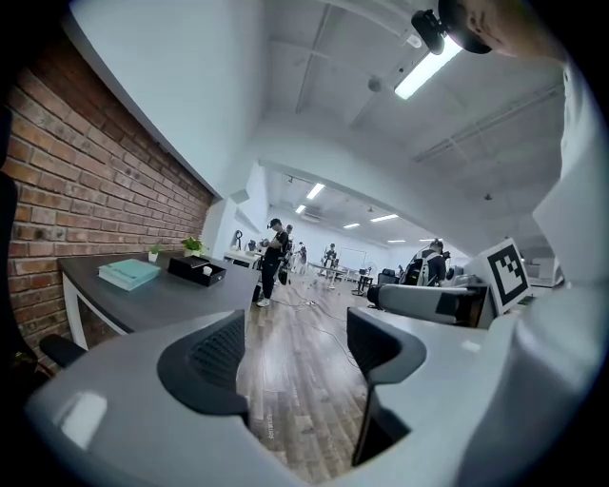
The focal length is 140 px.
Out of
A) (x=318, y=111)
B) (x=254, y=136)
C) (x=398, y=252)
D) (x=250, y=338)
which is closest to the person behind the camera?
(x=250, y=338)

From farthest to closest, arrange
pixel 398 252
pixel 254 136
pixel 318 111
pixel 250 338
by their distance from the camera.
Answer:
pixel 398 252, pixel 318 111, pixel 254 136, pixel 250 338

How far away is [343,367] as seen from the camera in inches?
47.15

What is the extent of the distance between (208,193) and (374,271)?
193.76 inches

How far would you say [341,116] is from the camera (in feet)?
6.102

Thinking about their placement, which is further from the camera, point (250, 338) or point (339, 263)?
point (339, 263)

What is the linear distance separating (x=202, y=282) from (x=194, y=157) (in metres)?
0.848

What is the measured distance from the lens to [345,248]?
15.558ft

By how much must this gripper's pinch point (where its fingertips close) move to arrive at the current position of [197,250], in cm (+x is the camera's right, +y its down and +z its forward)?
(-86.3, 2.5, 91.8)

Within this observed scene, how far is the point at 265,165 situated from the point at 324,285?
14.113 feet

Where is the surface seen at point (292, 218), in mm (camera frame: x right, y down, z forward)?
(-300, -763, 4713)

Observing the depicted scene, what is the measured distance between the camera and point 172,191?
82.4 centimetres

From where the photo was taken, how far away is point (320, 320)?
228.8cm

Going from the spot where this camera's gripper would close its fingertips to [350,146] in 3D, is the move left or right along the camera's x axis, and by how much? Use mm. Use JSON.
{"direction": "right", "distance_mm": 775}

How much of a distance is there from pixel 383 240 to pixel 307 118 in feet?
14.087

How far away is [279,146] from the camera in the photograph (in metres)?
1.776

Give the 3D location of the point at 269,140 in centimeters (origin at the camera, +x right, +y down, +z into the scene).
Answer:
(-44.6, -141.9, 174.7)

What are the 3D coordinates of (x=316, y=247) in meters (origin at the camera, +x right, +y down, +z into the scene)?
(0.490, 0.220, 4.731)

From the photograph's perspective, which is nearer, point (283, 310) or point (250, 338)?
point (250, 338)

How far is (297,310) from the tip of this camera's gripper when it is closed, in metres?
2.642

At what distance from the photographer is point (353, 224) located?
4599 millimetres

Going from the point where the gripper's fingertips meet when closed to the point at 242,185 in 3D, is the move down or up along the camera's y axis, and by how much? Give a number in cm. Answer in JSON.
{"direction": "up", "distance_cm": 73.0}

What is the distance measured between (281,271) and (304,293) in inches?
49.03

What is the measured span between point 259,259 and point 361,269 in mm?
3488

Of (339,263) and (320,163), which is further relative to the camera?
(339,263)

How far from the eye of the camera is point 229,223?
184.1 centimetres

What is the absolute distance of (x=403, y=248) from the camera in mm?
4379
